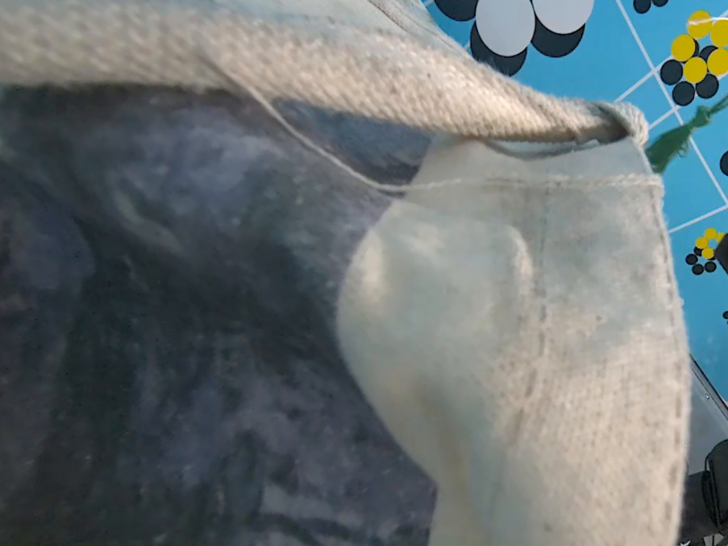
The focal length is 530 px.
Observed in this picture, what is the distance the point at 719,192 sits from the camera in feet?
2.031

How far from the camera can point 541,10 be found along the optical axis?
0.650 meters

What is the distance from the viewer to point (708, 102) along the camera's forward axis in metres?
0.582

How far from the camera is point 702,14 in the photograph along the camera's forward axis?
550 mm

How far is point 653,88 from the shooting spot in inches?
24.11

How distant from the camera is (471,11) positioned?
0.698m

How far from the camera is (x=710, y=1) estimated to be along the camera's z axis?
0.540 meters

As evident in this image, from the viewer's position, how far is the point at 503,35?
2.259 ft
